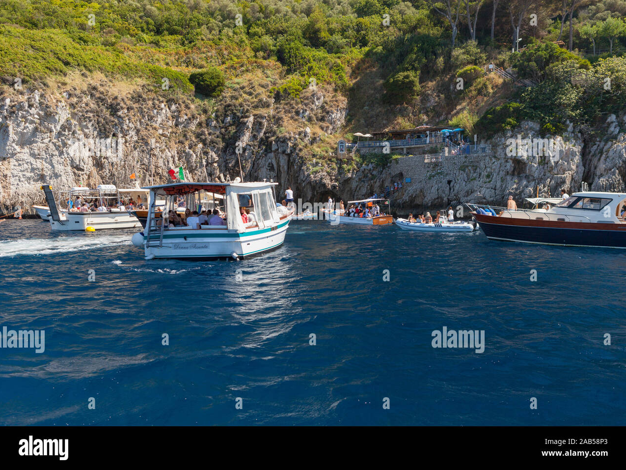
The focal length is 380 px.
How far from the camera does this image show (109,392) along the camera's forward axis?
25.9 feet

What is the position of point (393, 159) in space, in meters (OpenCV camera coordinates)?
(9.82, -9.25, 47.12)

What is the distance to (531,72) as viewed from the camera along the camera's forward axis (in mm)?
46763

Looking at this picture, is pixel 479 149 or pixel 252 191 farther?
pixel 479 149

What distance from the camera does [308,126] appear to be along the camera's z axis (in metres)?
54.2

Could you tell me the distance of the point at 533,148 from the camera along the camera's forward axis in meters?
40.1

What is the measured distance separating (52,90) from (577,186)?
60201mm

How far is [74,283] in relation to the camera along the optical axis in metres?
16.3

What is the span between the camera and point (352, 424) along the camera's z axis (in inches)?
271

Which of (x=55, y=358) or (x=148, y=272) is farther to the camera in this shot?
(x=148, y=272)

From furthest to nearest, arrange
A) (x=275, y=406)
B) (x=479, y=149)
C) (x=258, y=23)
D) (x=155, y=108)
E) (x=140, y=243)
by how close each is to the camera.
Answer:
(x=258, y=23), (x=155, y=108), (x=479, y=149), (x=140, y=243), (x=275, y=406)

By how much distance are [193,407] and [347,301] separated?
7.49 meters

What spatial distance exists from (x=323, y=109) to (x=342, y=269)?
142 ft

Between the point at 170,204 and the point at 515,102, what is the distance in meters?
40.1

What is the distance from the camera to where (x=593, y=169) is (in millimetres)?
39076

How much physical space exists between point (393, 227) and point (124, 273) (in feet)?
81.3

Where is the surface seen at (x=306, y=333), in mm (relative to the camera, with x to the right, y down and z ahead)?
(-181, 2789, 10883)

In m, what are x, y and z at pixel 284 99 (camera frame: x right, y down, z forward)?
(-4.29, -20.09, 56.81)

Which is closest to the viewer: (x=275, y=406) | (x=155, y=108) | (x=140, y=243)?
(x=275, y=406)

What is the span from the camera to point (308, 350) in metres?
9.80

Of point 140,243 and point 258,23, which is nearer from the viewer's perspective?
point 140,243

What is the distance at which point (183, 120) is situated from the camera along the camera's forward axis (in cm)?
5329

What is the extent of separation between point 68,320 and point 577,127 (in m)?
47.6
